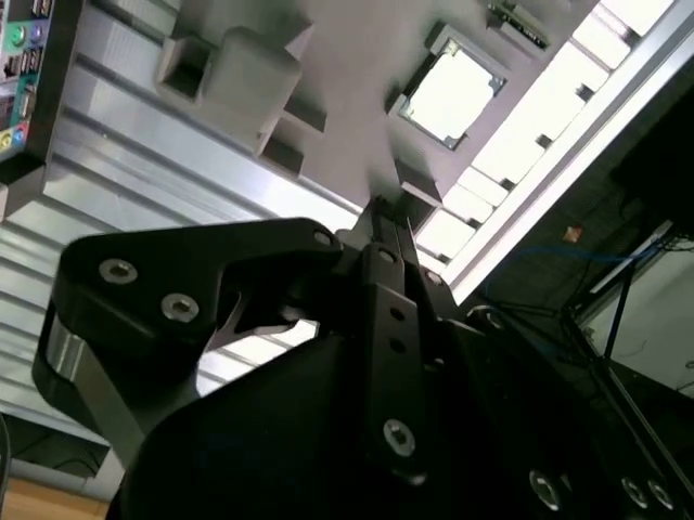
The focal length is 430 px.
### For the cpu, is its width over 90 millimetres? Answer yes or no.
No

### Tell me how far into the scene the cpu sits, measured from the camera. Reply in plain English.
275 millimetres, roughly.

